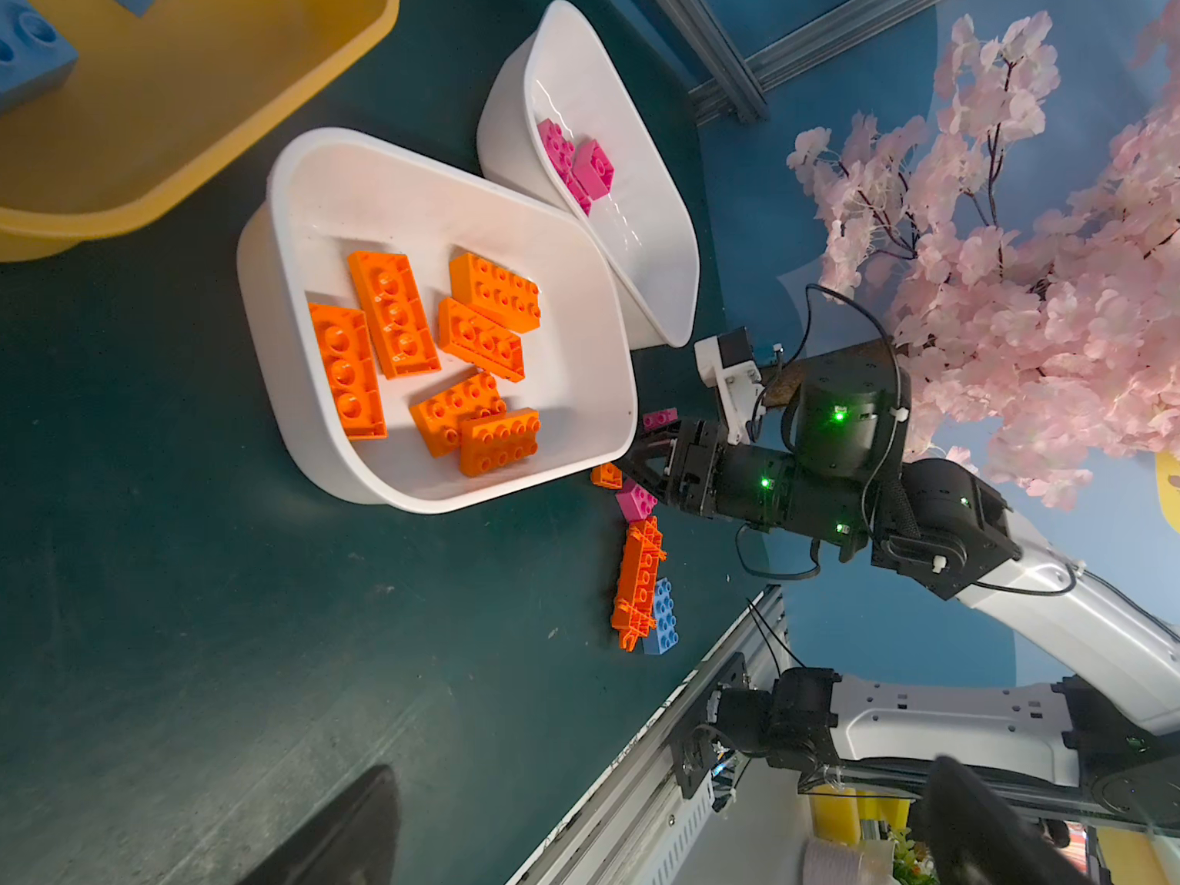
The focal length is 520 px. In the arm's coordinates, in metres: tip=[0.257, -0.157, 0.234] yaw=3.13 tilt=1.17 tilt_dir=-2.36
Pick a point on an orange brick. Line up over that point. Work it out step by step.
Orange brick: at (382, 272)
Where the gripper would land: (176, 705)
Gap right in the picture: about 0.047 m
Gap up in the picture: about 0.204 m
Picture right, in the arm's axes = (cos(yaw), sin(yaw)) = (cos(3.13), sin(3.13)) = (-1.000, 0.012)
Picture up, in the arm's axes = (-sin(yaw), cos(yaw)) = (-0.012, -1.000)
Move = gap right * picture right + gap up * picture up = 0.047 * (-1.000, 0.012) + 0.204 * (-0.012, -1.000) = (-0.049, -0.203) m
Goal = tip + move = (0.257, -0.157) + (-0.049, -0.203) = (0.208, -0.360) m
Length of the move = sqrt((-0.049)^2 + (-0.203)^2) = 0.209 m
Lined up already (within 0.02 m)? 0.209 >= 0.02, so no
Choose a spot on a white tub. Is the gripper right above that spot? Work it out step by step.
White tub: at (356, 195)
Where the gripper would land: (176, 705)
Gap right in the picture: about 0.020 m
Gap up in the picture: about 0.222 m
Picture right, in the arm's axes = (cos(yaw), sin(yaw)) = (cos(3.13), sin(3.13)) = (-1.000, 0.012)
Picture up, in the arm's axes = (-sin(yaw), cos(yaw)) = (-0.012, -1.000)
Move = gap right * picture right + gap up * picture up = 0.020 * (-1.000, 0.012) + 0.222 * (-0.012, -1.000) = (-0.023, -0.222) m
Goal = tip + move = (0.257, -0.157) + (-0.023, -0.222) = (0.234, -0.379) m
Length of the move = sqrt((-0.023)^2 + (-0.222)^2) = 0.223 m
Lined up (within 0.02 m)? 0.223 >= 0.02, so no
